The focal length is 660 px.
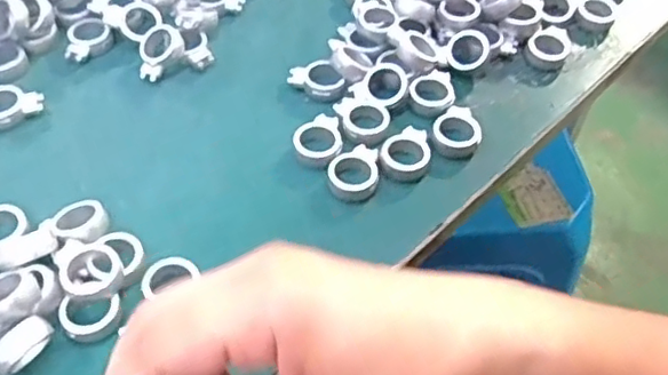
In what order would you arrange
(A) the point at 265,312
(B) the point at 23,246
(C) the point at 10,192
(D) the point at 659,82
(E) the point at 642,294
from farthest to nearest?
(D) the point at 659,82 > (E) the point at 642,294 > (C) the point at 10,192 > (B) the point at 23,246 > (A) the point at 265,312

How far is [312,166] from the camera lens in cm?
35.1

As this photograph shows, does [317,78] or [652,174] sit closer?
[317,78]

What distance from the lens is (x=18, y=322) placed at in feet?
0.897

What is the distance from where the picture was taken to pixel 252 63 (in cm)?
40.0

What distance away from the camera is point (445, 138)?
358 millimetres

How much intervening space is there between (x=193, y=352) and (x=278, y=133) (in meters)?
0.199

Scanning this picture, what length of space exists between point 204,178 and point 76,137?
0.257 ft

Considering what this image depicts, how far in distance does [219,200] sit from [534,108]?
192 mm

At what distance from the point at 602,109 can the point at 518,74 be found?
0.992 metres

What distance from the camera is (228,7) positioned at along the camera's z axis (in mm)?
428

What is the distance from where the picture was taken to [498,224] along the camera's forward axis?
2.075ft

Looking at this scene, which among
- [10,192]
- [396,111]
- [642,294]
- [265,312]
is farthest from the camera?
[642,294]

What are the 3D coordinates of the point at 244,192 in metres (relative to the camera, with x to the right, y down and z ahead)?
(-0.048, 0.003, 0.351)

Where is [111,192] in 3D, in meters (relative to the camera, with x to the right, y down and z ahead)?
(-0.116, 0.003, 0.344)

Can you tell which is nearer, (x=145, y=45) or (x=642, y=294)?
(x=145, y=45)

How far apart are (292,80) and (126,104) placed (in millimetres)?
97

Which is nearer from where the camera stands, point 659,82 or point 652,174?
point 652,174

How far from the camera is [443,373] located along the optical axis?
7.58 inches

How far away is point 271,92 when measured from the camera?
38.7 centimetres

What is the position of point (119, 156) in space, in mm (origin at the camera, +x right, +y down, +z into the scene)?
(-117, -17, 361)

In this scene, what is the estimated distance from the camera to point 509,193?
0.664 m

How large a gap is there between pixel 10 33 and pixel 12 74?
0.080 feet
